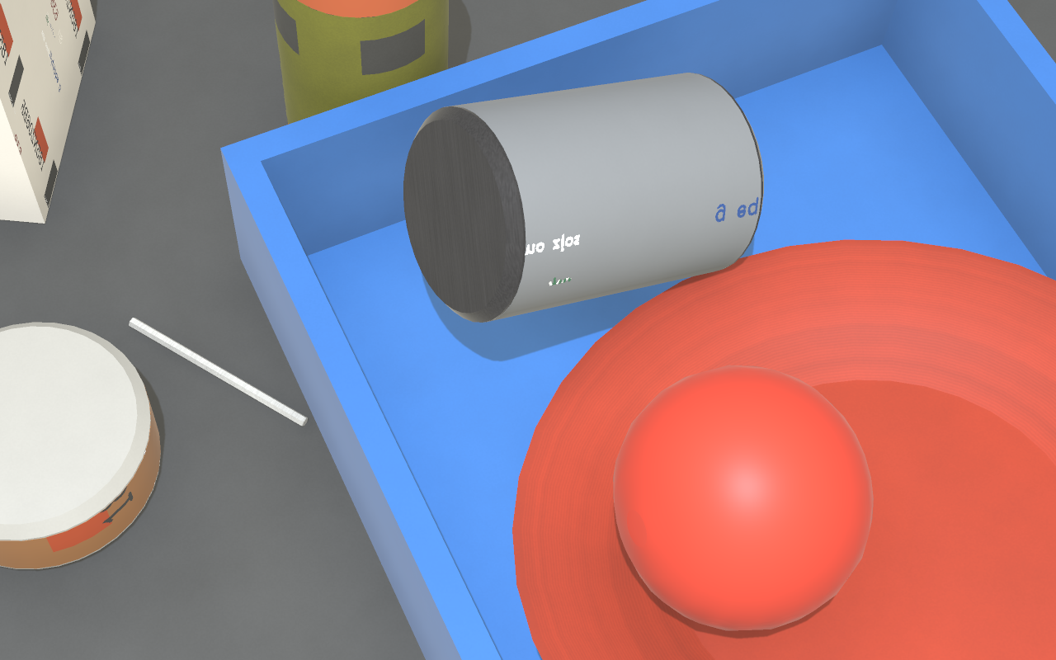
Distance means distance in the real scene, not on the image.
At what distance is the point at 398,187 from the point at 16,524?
0.191 meters

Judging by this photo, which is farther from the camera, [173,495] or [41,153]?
[41,153]

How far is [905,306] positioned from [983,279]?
3.0 cm

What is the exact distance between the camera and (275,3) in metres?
0.618

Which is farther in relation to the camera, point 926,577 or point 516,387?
point 516,387

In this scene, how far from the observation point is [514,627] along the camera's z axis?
60.9 centimetres

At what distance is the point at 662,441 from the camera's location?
0.526 m

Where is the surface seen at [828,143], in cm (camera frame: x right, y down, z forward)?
(12.5, -7.7, 71.8)

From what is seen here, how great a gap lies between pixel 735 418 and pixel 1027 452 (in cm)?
14.0

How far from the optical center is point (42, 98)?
665 mm

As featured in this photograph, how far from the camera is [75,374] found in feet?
2.012

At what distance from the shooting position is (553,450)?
1.969 feet

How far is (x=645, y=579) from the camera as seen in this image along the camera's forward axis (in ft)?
1.787

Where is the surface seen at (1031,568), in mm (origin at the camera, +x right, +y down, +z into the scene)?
(167, 79, 573)

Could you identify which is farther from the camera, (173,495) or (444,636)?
(173,495)

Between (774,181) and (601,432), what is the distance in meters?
0.157

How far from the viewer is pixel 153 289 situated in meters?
0.672
